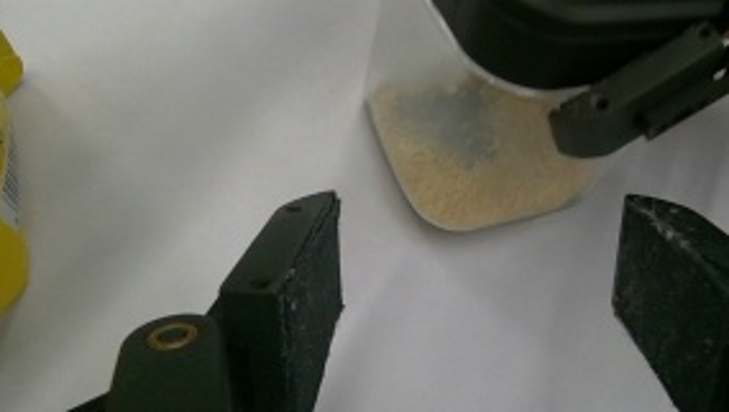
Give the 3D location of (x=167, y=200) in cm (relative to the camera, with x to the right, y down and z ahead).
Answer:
(-5.8, -0.1, 17.2)

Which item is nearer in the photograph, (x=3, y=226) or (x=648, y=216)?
(x=648, y=216)

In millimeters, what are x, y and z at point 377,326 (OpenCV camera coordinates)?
(4, 36, 167)

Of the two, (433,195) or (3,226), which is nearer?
(3,226)

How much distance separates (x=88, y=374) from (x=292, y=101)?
0.106m

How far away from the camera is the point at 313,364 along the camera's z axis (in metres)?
0.084

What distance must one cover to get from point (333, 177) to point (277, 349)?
0.120 meters

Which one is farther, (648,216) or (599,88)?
(599,88)

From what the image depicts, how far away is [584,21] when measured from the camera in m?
0.119

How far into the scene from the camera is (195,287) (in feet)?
0.531

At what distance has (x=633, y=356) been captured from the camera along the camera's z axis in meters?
0.181

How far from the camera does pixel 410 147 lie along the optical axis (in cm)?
18.5

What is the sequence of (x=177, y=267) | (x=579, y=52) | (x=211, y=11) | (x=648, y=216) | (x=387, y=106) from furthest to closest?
(x=211, y=11)
(x=387, y=106)
(x=177, y=267)
(x=579, y=52)
(x=648, y=216)

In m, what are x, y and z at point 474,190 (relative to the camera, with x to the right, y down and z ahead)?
(0.036, -0.005, 0.181)

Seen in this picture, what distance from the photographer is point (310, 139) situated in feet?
0.636

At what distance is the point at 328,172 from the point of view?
18.9 centimetres

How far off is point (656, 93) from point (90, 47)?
17.2 centimetres

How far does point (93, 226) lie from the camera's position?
0.164m

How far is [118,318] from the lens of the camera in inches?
6.05

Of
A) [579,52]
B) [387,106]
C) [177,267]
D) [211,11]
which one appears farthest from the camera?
[211,11]

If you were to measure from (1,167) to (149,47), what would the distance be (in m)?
0.076

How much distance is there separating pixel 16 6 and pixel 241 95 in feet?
0.246

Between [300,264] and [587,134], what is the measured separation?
0.267ft
